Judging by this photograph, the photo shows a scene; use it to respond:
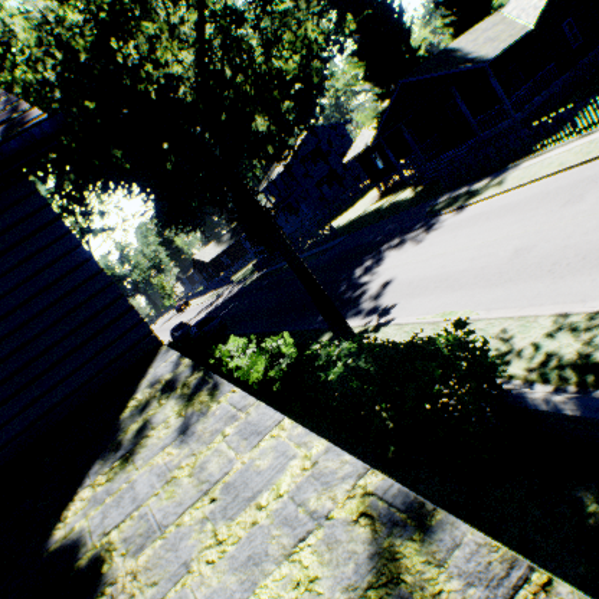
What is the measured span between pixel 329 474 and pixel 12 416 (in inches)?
146

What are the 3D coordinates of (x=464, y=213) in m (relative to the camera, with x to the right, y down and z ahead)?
(7.07, -3.60, 20.63)

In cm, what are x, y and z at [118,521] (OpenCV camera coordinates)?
(-108, 133, 261)

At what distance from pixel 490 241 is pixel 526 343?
7299 mm

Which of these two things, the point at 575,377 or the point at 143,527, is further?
the point at 575,377

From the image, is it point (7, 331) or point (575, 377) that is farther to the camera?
point (575, 377)

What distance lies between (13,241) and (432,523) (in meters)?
4.59

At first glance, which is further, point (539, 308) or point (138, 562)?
point (539, 308)

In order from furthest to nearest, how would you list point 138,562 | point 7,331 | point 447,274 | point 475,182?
point 475,182 > point 447,274 > point 7,331 > point 138,562

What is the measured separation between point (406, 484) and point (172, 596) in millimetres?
6508

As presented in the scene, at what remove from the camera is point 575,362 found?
7.79 metres

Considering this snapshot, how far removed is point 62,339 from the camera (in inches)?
180

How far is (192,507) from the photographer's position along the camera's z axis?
7.84 ft

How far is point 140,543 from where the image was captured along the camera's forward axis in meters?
2.34

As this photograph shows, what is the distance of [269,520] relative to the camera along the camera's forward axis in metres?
2.04

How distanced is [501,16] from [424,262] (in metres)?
24.6

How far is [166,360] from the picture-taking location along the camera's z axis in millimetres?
4531

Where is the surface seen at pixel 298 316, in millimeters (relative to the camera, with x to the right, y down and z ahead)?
(-78, 929, 23243)

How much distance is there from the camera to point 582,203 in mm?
13655

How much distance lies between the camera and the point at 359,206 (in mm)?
48596

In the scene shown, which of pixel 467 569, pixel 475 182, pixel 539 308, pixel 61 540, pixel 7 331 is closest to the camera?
pixel 467 569

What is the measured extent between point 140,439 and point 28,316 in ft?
6.83

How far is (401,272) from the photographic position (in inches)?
737
